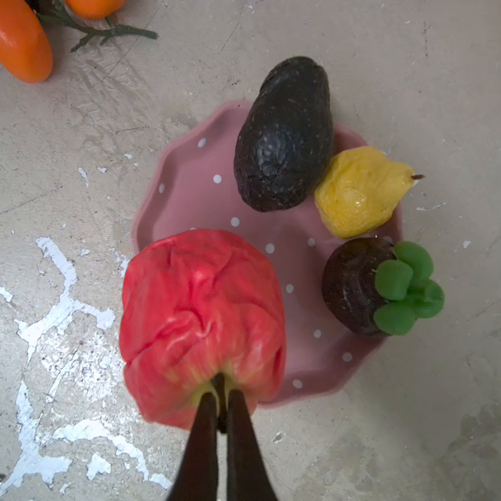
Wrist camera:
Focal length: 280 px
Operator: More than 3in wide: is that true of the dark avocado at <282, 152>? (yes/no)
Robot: no
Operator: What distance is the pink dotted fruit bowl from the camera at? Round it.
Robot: approx. 8in
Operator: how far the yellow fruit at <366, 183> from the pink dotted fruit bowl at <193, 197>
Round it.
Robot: approx. 4in
